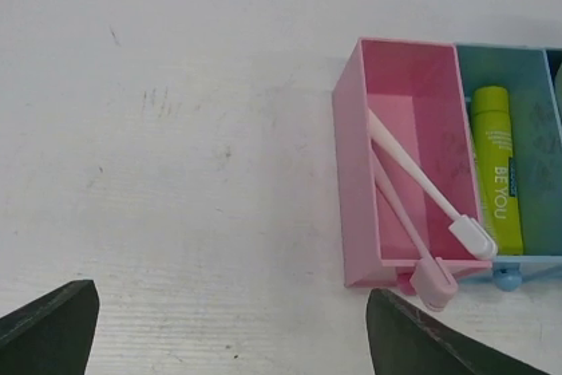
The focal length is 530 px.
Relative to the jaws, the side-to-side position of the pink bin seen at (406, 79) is 0.126 m to the right.
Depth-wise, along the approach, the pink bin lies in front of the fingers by 0.279 m.
